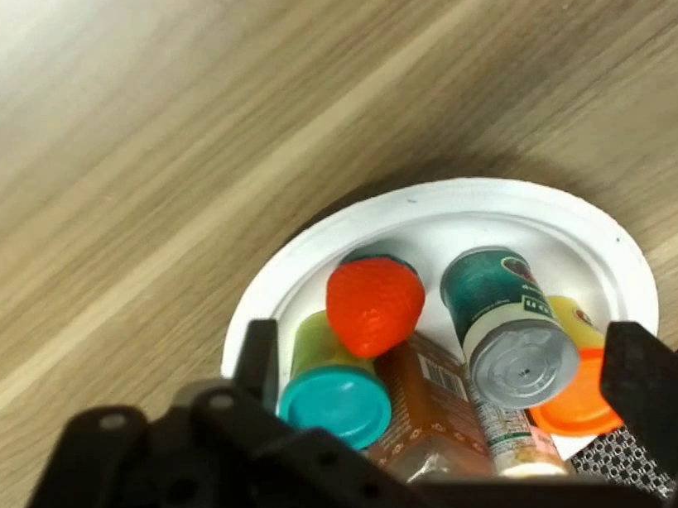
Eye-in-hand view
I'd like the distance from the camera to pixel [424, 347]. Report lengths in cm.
Pixel [424, 347] sits 30.9 centimeters from the camera.
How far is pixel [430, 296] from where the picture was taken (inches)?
The camera is separated from pixel [430, 296] by 12.2 inches.
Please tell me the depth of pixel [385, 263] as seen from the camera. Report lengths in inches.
Along the camera's viewing axis, pixel [385, 263] is 10.6 inches out.
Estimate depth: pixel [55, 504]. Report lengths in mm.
The depth of pixel [55, 504] is 87 millimeters.
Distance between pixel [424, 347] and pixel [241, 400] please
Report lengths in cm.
Measured point to point, pixel [424, 347] and pixel [241, 400] are 20.5 centimeters apart.
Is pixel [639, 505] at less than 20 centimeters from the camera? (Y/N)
Y.
